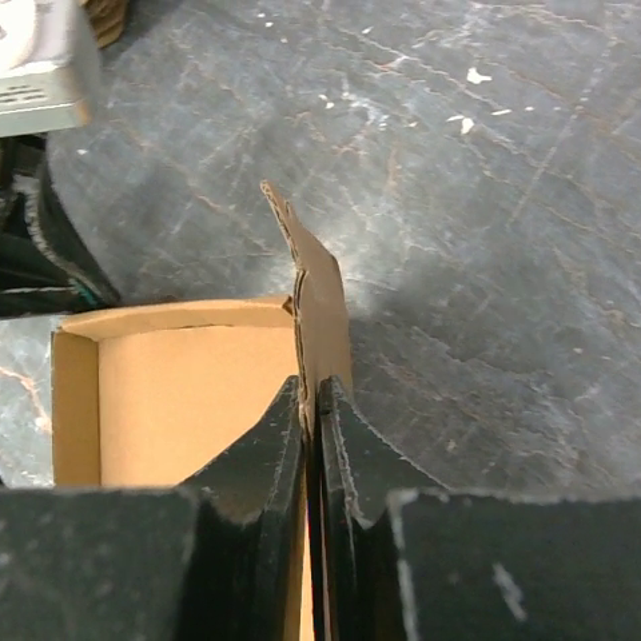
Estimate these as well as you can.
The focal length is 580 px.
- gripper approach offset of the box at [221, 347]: 10 cm
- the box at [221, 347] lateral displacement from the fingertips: Left: 5 cm
